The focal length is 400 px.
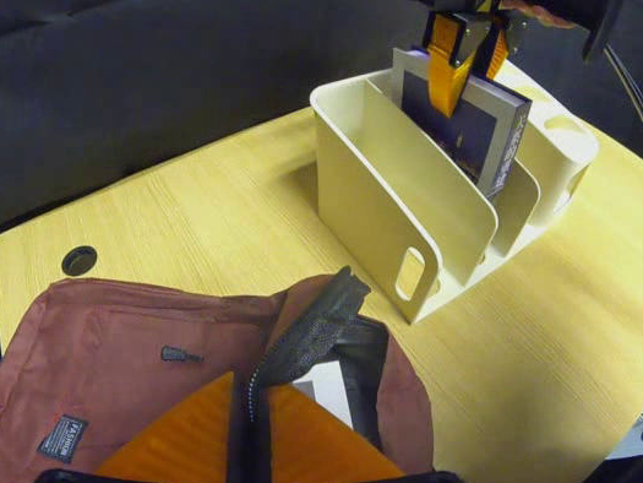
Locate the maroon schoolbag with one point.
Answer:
(124, 376)

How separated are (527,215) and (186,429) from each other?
17.97 inches

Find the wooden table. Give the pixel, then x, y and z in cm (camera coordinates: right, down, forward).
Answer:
(216, 227), at (-14.5, -2.2, 52.8)

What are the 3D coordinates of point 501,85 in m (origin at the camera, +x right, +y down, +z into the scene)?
(0.186, -0.167, 0.331)

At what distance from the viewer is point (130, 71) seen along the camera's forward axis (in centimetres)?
40.5

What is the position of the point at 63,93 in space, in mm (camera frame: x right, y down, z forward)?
(-307, -207, 370)

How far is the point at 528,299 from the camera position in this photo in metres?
0.454

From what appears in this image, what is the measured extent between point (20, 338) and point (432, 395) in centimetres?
41.9

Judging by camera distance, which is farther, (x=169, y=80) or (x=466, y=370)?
(x=169, y=80)

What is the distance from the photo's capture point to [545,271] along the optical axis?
481mm

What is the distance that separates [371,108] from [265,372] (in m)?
0.397

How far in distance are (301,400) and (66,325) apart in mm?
285

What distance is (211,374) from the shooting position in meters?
0.304

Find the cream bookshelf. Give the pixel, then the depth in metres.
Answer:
[386,204], 0.378 metres

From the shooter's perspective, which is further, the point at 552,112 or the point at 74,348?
the point at 552,112

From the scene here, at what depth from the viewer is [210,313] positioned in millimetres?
344

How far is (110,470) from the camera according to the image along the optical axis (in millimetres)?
71

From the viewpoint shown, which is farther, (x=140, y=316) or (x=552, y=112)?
(x=552, y=112)

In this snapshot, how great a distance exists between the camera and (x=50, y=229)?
0.508m

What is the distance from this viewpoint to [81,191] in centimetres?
52.8
